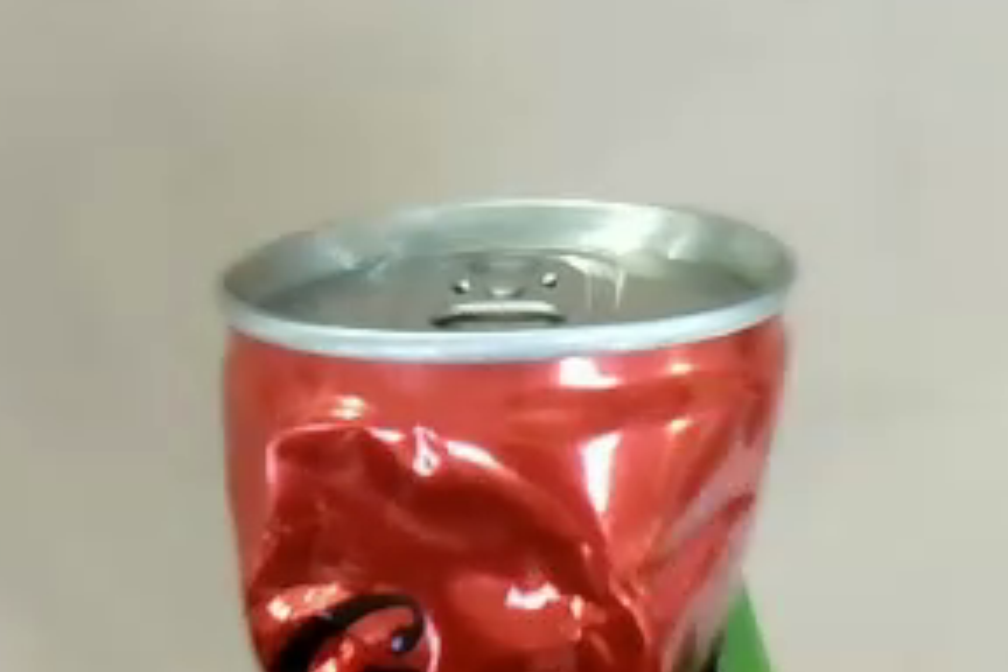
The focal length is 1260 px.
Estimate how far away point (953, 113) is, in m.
0.22
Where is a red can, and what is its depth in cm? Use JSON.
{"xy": [498, 411], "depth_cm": 11.0}
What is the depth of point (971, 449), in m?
0.24
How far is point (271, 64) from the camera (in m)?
0.20
